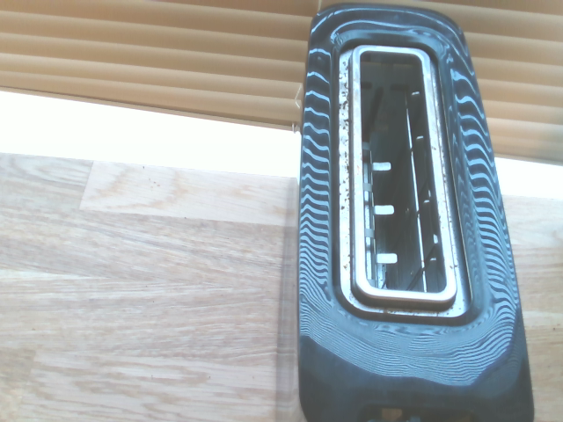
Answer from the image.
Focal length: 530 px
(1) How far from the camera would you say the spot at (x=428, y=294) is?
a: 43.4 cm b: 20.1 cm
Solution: b
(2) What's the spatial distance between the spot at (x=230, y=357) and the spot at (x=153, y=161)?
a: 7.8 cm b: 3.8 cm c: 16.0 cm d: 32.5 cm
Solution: c
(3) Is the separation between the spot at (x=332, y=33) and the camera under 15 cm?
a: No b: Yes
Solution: a
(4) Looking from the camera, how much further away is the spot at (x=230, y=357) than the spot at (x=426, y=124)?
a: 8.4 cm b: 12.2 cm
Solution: a
